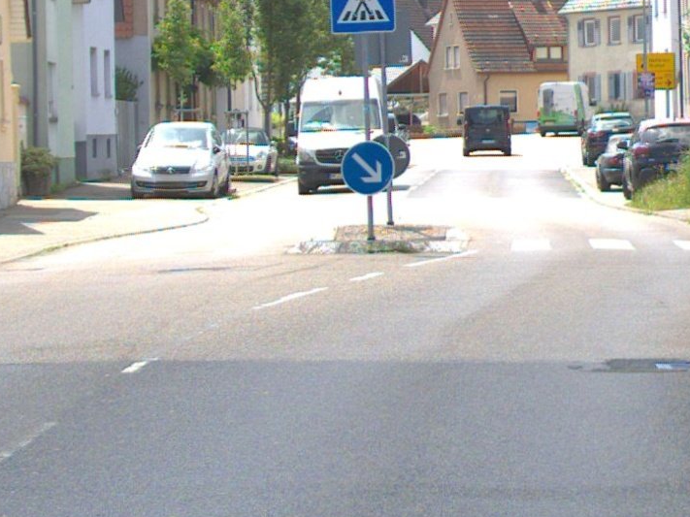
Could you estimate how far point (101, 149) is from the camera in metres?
80.0

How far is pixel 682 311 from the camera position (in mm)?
25719

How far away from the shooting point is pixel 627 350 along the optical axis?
21.2 m

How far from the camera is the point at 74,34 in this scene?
240ft

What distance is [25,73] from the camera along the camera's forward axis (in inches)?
2377

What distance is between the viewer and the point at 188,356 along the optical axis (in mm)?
20599
